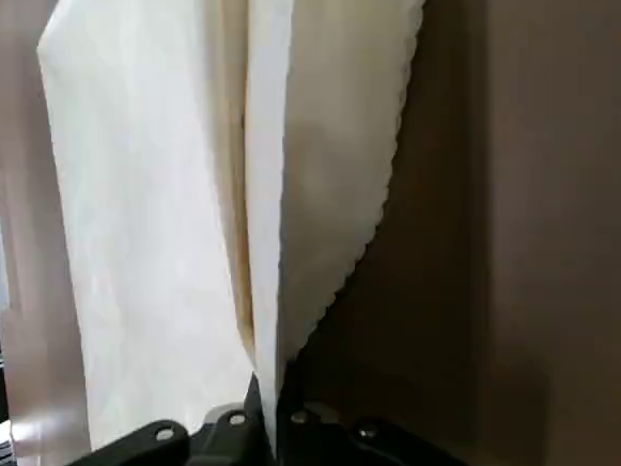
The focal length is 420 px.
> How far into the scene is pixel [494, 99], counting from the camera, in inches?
roughly 3.9 inches
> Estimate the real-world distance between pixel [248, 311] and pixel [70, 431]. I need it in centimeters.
roughly 53.7 centimeters
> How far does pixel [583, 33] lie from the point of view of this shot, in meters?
roughly 0.085 meters
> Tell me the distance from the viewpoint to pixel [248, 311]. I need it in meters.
roughly 0.160 meters
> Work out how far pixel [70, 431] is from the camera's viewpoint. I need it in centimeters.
roughly 54.1 centimeters
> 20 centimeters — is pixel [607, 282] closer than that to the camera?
yep
